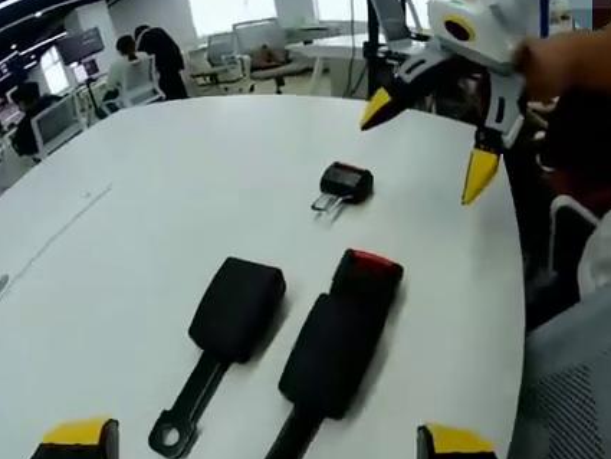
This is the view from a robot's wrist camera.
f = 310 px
Let me check the distance from the point at x=469, y=297 to the point at x=78, y=412. Measure in inches. Roughly is fine. -> 13 inches
Which is the more faraway one, the point at x=101, y=312 or the point at x=78, y=412? -> the point at x=101, y=312
Report the depth value at the point at x=32, y=392. Measure in inches. Roughly is fine. -> 6 inches
How far does the camera sit from the point at x=447, y=253 in inches? Roughly is fine. -> 10 inches
Which has the larger distance to the camera, the point at x=230, y=314 or the point at x=469, y=297? -> the point at x=469, y=297
how far away is the point at x=476, y=252 from the camera in this shot
Measure in inches. Roughly is fine. -> 10 inches
Next, the distance between the point at x=32, y=392 and the point at x=447, y=253. Measure in inches. Roughly is fine. -> 16 inches
